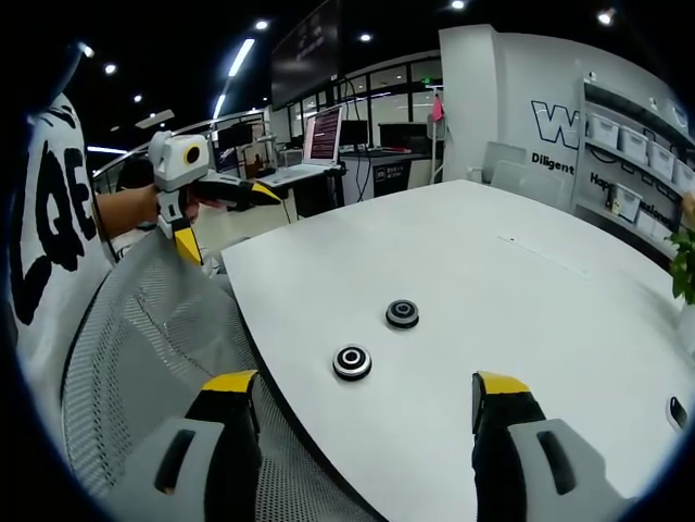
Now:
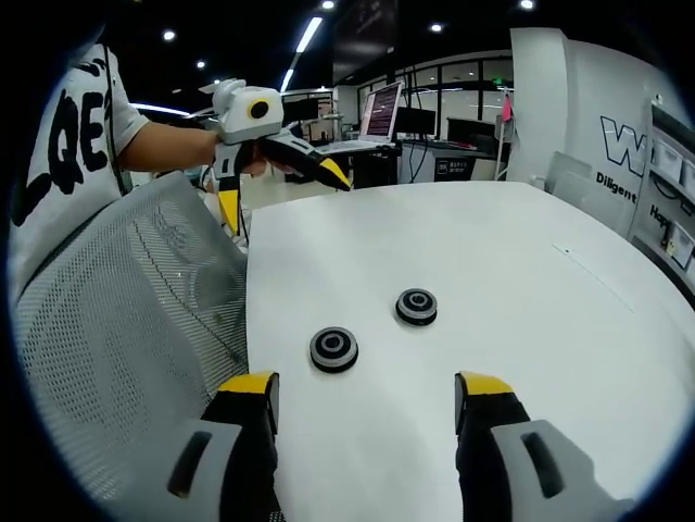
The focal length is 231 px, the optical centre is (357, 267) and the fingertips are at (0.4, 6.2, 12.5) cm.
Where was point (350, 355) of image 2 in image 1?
[366, 364]
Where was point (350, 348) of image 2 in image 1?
[365, 359]
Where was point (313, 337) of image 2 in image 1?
[334, 354]
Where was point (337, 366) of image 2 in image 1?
[357, 374]
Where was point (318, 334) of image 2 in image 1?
[338, 351]
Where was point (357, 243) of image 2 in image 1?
[332, 268]
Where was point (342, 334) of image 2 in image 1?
[357, 349]
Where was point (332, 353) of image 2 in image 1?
[352, 365]
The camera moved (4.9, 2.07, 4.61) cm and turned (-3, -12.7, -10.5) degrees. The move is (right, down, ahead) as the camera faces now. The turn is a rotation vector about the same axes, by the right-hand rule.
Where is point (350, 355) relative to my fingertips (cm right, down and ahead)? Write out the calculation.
In image 1: (366, 364)
Lens distortion: small
With the camera's turn undone = (366, 364) rotated by (3, 12.7, 10.5) degrees = (400, 357)
Disparity in x = 400 - 350 = 50 px
Pixels from centre = 400 - 357 = 43 px
Depth = (focal length · move right - pixels from centre · move ahead) / disparity = (231 · 4.9 - 43 · 4.61) / 50 = (1131.9 - 198.23) / 50 = 933.67 / 50 = 18.7 cm
Right of the camera ≈ -0.7 cm
Down from the camera ≈ 7.4 cm
Offset = (right, down, depth) - fingertips = (-0.7, 7.4, 18.7) - (0.4, 6.2, 12.5) = (-1.1, 1.2, 6.2) cm
Is that point where the fingertips would close? no
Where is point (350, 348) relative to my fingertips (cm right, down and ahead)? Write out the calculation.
In image 1: (365, 359)
Lens distortion: small
With the camera's turn undone = (365, 359) rotated by (3, 12.7, 10.5) degrees = (400, 352)
Disparity in x = 400 - 350 = 50 px
Pixels from centre = 400 - 357 = 43 px
Depth = (focal length · move right - pixels from centre · move ahead) / disparity = (231 · 4.9 - 43 · 4.61) / 50 = (1131.9 - 198.23) / 50 = 933.67 / 50 = 18.7 cm
Right of the camera ≈ -0.6 cm
Down from the camera ≈ 6.8 cm
Offset = (right, down, depth) - fingertips = (-0.6, 6.8, 18.7) - (0.4, 6.2, 12.5) = (-1.0, 0.6, 6.2) cm
Is that point where the fingertips would close? no
